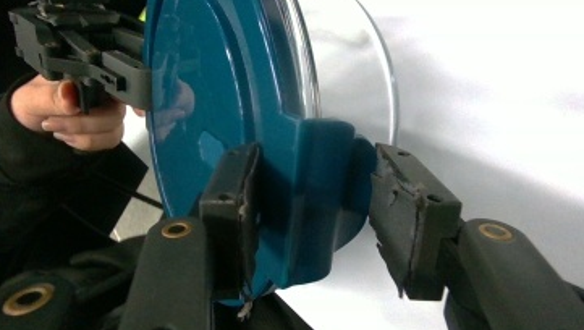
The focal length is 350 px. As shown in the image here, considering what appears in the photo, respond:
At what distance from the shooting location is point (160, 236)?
6.5cm

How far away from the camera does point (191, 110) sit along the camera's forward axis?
0.160 metres

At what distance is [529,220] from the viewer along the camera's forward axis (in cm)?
13.6

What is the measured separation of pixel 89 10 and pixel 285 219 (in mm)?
239

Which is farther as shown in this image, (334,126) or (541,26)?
(541,26)

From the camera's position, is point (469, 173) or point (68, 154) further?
point (68, 154)

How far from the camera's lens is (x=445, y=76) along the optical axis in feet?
0.596

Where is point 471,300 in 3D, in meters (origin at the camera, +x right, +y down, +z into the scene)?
(0.031, 0.024, 0.063)

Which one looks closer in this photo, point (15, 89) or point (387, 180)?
point (387, 180)

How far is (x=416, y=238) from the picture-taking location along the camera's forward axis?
74mm

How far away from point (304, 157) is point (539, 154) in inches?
4.33

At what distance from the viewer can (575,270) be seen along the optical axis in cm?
12.3

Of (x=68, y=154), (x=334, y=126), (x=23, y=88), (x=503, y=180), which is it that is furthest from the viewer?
(x=68, y=154)

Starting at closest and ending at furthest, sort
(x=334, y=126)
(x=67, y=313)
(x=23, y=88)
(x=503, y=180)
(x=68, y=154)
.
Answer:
(x=67, y=313) < (x=334, y=126) < (x=503, y=180) < (x=23, y=88) < (x=68, y=154)

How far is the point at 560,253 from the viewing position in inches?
4.99

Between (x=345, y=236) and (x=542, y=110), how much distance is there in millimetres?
104

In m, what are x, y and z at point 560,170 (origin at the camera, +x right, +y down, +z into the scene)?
(0.101, 0.002, 0.136)

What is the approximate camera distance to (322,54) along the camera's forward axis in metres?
0.248

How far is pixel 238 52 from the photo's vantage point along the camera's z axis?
0.105 metres

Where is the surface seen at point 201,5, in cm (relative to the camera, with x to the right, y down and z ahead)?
(-3.3, -5.7, 12.4)

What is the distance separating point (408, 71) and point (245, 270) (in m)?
0.163

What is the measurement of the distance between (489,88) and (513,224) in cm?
6.4

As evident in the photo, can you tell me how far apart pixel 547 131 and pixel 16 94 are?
1.140 feet
